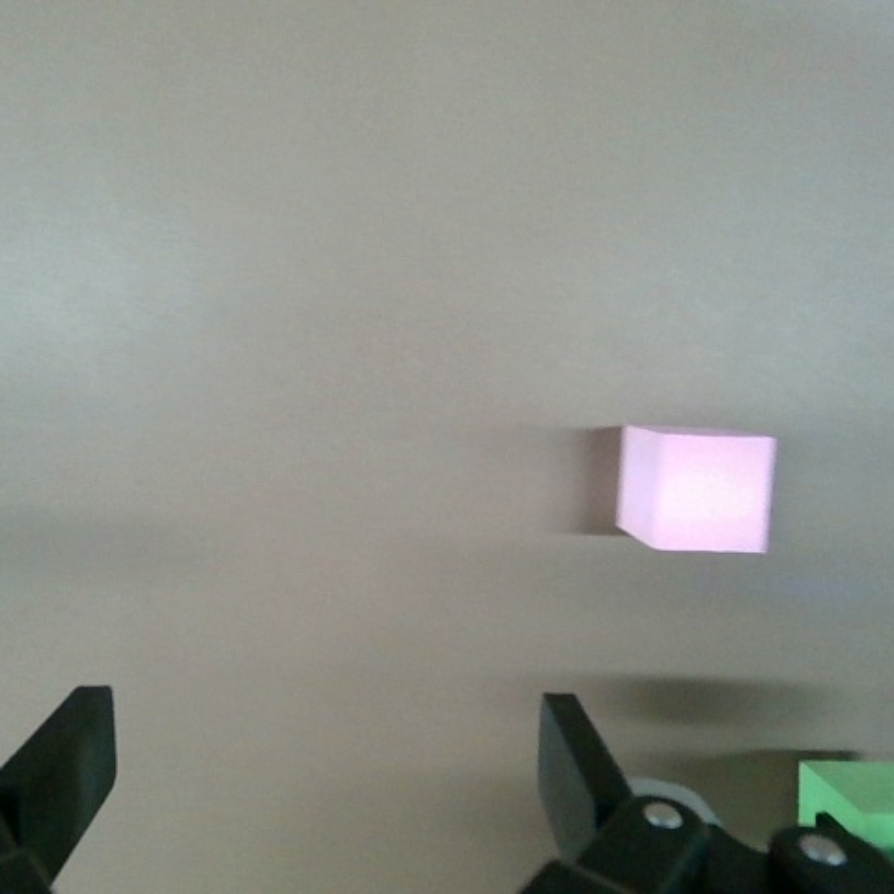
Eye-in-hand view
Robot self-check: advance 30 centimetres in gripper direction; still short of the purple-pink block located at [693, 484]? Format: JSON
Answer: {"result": false}
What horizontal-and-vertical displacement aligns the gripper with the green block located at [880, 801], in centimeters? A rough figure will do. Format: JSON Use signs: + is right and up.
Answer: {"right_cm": 30, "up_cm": -16}
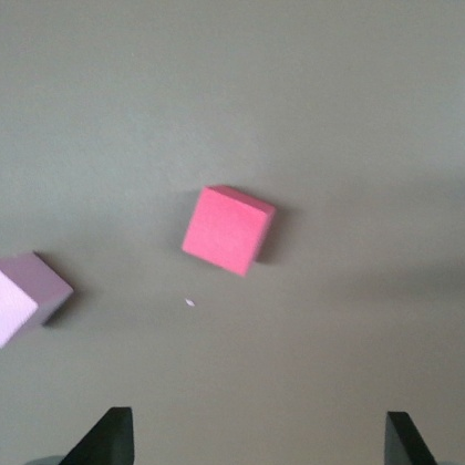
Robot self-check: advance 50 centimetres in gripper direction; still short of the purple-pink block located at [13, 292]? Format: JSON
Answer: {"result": false}
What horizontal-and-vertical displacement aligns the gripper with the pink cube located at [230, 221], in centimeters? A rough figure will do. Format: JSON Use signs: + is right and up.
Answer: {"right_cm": -4, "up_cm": 9}
